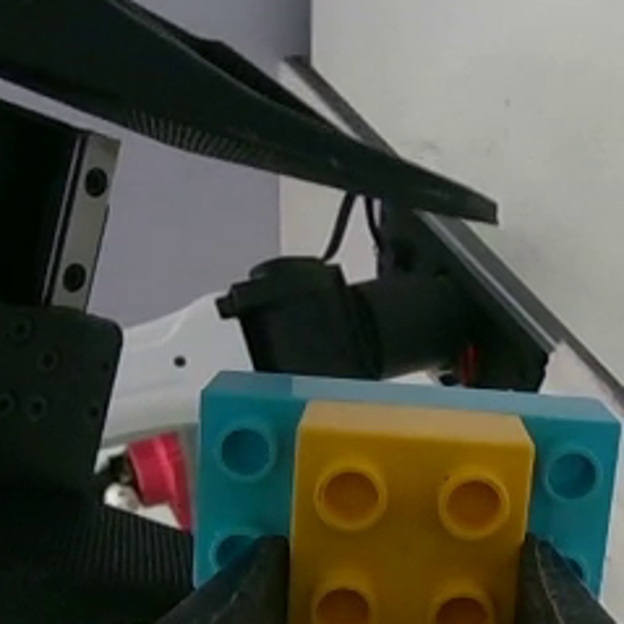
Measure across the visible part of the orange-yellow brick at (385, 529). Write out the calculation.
Physical span ≈ 3.1 cm
Endpoints: (293, 524), (523, 538)
Apparent span = √((523 - 293)² + (538 - 524)²) = 230 px
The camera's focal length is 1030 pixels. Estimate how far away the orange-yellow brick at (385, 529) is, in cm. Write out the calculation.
Depth = focal length · physical span / apparent span = 1030 · 3.1 / 230 = 13.9 cm
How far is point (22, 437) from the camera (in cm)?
20.2
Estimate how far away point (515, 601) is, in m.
0.140
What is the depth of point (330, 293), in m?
0.576
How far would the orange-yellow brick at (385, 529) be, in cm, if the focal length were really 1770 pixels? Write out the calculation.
Depth = focal length · physical span / apparent span = 1770 · 3.1 / 230 = 23.9 cm
